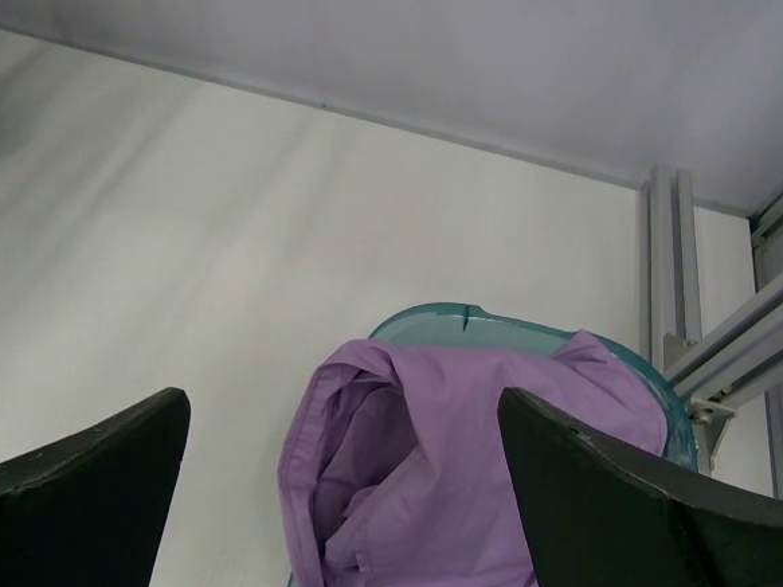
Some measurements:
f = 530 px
**Moving forward 0.09 m along where it's aimed, does the hand stay short of the translucent teal plastic bin @ column 443, row 323? Yes or no?**
yes

**How far left or right should I steer the arm to line up with the translucent teal plastic bin @ column 443, row 323?**
right by 0.075 m

